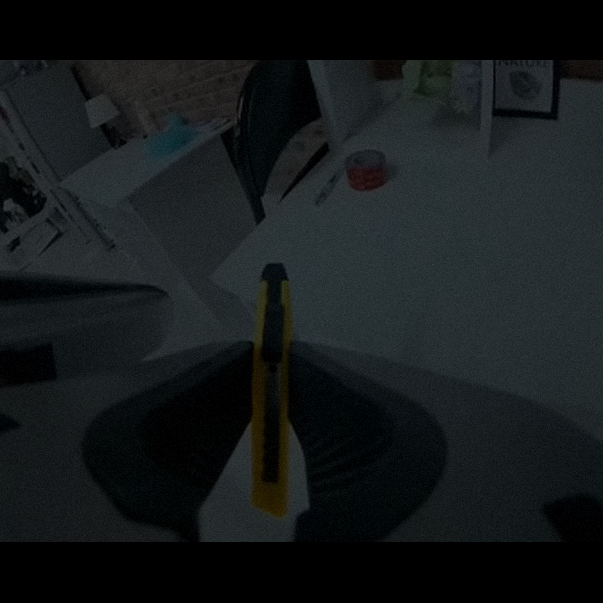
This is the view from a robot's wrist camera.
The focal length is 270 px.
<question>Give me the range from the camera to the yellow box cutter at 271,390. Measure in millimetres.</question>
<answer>120 mm</answer>
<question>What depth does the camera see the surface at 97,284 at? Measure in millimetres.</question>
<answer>93 mm</answer>
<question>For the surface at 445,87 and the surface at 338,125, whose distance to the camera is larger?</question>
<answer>The surface at 338,125</answer>
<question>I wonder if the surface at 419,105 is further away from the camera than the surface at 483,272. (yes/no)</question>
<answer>Yes</answer>
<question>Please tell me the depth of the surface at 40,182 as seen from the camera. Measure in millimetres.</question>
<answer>1674 mm</answer>
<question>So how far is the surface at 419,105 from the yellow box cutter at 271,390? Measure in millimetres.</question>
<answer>660 mm</answer>
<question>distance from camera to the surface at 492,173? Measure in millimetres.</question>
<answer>329 mm</answer>
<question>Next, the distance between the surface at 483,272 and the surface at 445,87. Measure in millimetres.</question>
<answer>281 mm</answer>
